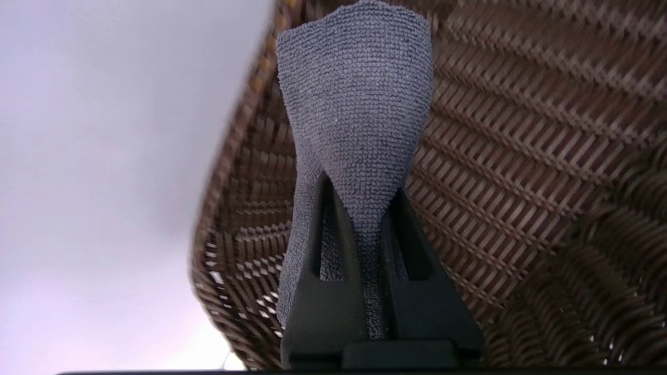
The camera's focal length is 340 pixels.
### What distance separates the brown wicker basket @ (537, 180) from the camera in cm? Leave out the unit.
17.9

